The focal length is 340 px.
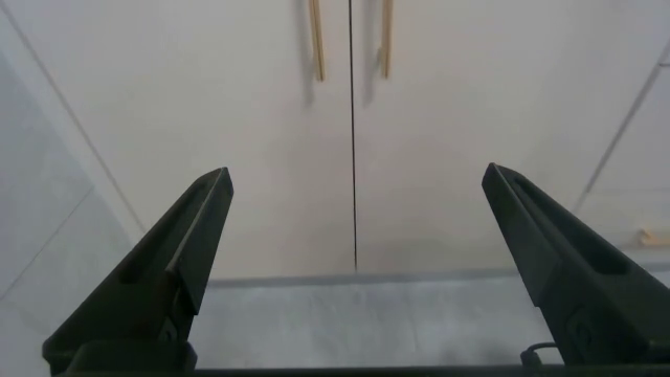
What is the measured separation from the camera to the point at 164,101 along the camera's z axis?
1.422 ft

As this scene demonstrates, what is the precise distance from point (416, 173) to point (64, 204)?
0.507 metres

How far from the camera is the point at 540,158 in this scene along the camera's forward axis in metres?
0.503

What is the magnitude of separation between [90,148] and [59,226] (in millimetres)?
116

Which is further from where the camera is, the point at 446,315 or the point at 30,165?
the point at 446,315

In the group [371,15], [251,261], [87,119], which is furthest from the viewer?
[251,261]

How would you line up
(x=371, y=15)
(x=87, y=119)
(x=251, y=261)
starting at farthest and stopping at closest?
(x=251, y=261), (x=87, y=119), (x=371, y=15)

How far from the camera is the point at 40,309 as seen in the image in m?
0.440

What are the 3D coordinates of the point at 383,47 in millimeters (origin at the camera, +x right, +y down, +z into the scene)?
(55, -160, 375)

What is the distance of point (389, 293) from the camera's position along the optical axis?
31.65 inches

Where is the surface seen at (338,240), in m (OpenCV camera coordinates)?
(0.010, 0.085, 0.626)

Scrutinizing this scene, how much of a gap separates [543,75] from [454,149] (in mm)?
138

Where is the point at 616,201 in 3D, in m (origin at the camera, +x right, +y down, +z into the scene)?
(0.474, 0.013, 0.566)

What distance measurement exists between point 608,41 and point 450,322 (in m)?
0.582

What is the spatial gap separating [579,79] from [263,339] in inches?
28.66

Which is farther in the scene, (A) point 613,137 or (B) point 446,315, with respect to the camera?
(B) point 446,315

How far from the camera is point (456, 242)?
2.084 feet

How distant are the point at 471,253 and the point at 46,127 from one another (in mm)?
712

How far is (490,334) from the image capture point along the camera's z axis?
72.0 cm

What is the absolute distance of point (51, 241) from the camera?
45.8 centimetres

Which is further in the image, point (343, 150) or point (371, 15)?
point (343, 150)

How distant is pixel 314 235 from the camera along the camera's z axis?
61.5 centimetres

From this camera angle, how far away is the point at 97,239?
1.760ft
